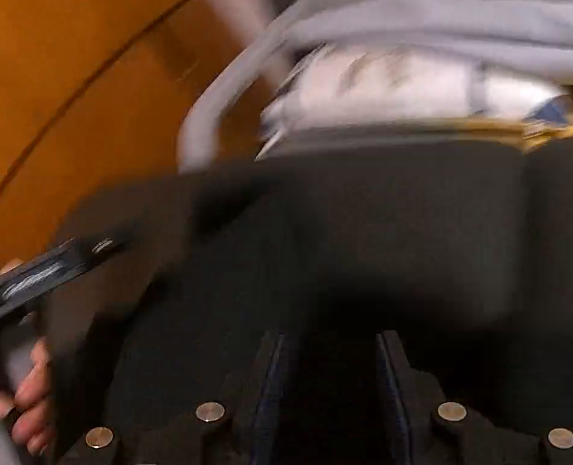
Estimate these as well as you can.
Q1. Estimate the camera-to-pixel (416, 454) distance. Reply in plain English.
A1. Roughly 6.4 centimetres.

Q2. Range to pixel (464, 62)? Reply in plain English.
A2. Depth: 44.3 centimetres.

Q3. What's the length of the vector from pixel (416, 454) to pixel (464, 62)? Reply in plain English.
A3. About 52.3 centimetres, straight-line.

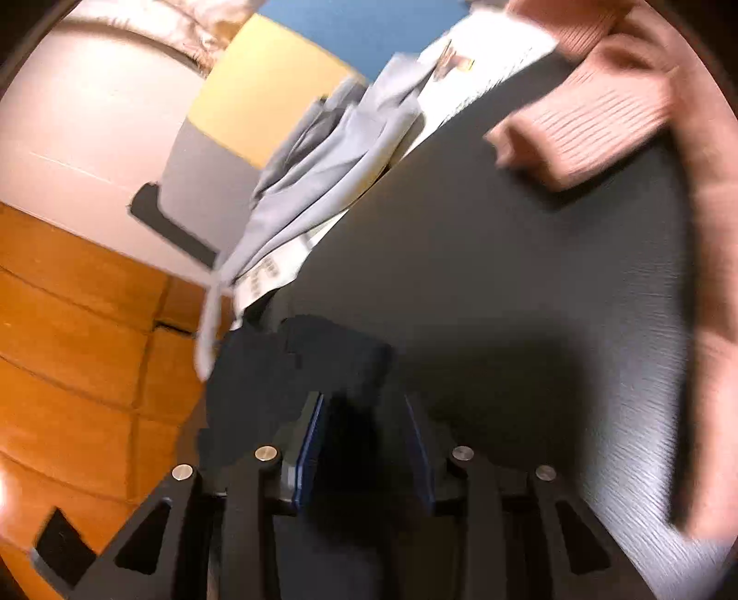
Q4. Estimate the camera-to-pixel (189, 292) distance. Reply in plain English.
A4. Roughly 131.6 centimetres.

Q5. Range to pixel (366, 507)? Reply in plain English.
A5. Depth: 12.7 centimetres.

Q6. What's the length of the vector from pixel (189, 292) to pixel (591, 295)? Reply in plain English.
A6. About 160.4 centimetres, straight-line.

